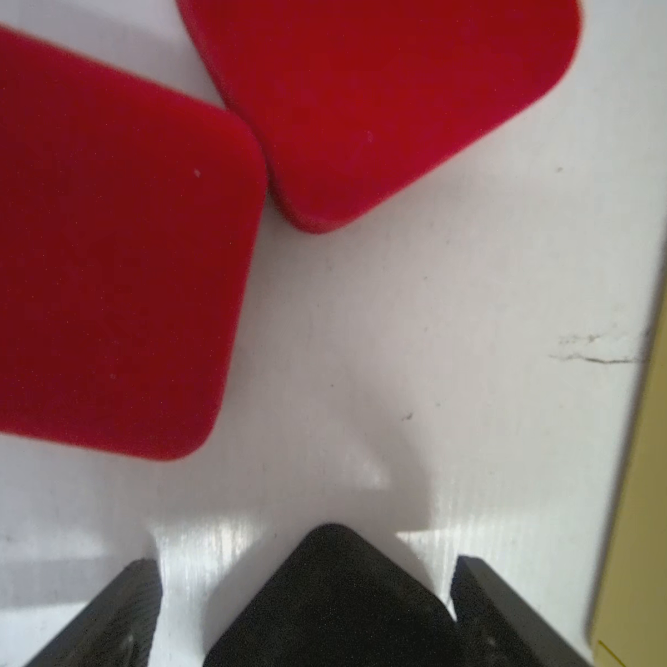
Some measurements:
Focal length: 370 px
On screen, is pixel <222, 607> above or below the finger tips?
In the 2D image, pixel <222, 607> is below the finger tips.
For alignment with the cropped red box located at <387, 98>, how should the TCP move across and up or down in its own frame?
Move the gripper 0.019 m to the right and 0.096 m up.
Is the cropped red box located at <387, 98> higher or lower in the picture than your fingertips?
The cropped red box located at <387, 98> is higher in the picture.
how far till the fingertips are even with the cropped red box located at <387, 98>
0.017 m.
